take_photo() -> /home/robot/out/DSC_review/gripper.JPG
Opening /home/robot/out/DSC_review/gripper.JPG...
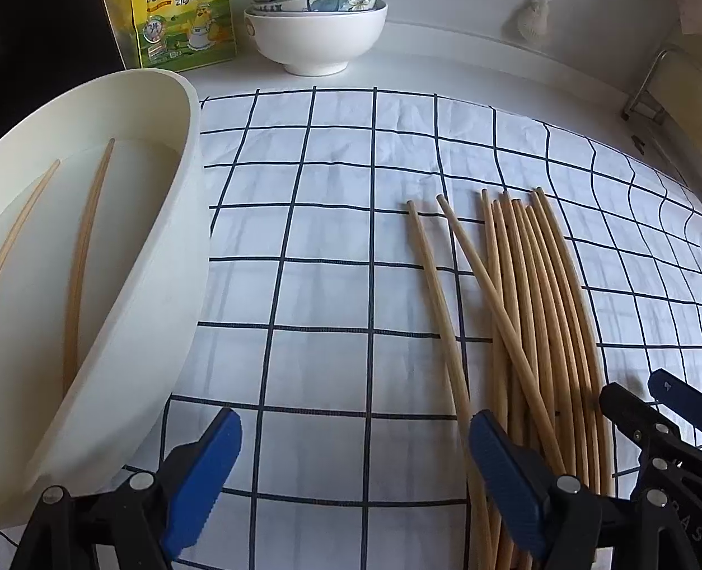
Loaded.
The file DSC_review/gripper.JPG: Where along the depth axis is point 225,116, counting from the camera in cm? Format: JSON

{"estimate_cm": 23.8}

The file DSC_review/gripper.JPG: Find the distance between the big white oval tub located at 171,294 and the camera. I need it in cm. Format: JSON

{"estimate_cm": 10.5}

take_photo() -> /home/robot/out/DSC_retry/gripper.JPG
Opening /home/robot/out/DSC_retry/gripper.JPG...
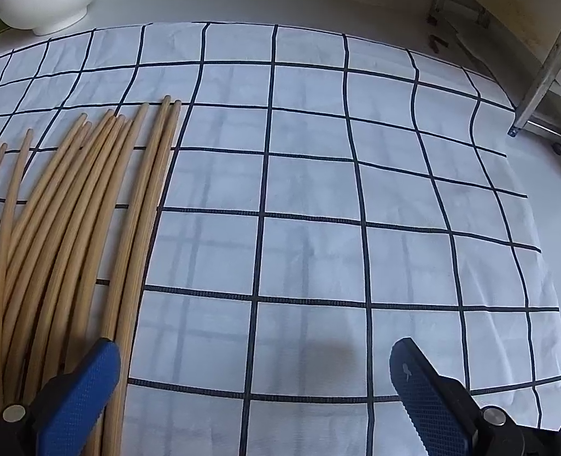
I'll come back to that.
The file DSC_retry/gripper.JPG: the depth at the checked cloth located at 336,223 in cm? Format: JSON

{"estimate_cm": 15.3}

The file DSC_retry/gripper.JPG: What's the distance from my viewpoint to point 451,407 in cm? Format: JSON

{"estimate_cm": 6.8}

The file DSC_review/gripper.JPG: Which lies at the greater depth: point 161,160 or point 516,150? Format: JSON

{"estimate": "point 516,150"}

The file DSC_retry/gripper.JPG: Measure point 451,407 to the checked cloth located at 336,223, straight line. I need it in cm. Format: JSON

{"estimate_cm": 9.8}

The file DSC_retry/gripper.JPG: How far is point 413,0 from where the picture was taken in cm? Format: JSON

{"estimate_cm": 32.2}

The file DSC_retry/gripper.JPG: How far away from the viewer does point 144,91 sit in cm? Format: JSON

{"estimate_cm": 19.3}

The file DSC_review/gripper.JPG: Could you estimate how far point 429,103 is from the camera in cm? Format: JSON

{"estimate_cm": 23.6}

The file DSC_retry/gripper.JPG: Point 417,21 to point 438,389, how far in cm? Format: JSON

{"estimate_cm": 40.7}

